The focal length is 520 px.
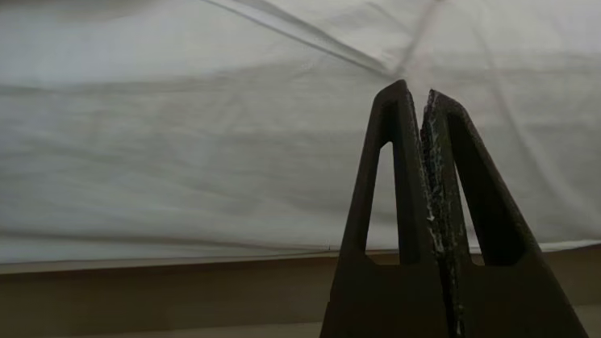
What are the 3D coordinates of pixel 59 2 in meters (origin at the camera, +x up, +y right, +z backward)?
(0.142, -0.201, -0.466)

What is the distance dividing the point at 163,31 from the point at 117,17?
0.044m

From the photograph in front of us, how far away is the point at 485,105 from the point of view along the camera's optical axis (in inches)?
16.06

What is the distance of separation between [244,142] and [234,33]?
0.300 ft

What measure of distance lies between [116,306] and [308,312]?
0.304 m

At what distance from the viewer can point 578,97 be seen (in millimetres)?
394

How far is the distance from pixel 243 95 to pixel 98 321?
0.591 metres

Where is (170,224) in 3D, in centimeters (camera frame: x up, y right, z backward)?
(-5.1, -11.9, -51.9)

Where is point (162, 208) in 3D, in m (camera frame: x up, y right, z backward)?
(-0.035, -0.124, -0.509)

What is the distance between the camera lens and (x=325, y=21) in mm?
397

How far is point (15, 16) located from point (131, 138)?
0.136 meters

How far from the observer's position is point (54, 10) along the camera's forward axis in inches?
18.22

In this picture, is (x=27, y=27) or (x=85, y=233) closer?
(x=27, y=27)

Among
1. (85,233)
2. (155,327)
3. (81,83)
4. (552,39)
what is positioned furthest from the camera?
(155,327)

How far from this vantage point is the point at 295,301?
84.6 cm

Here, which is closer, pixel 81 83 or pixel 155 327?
pixel 81 83

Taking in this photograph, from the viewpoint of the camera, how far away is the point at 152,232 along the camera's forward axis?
52.8cm

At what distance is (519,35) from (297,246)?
0.943ft

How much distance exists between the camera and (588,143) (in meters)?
0.416

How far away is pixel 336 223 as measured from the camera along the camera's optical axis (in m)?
0.506

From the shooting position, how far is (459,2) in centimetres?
41.0

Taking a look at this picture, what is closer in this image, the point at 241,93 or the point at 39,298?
the point at 241,93

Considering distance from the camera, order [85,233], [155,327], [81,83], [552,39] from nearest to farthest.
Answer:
[552,39], [81,83], [85,233], [155,327]
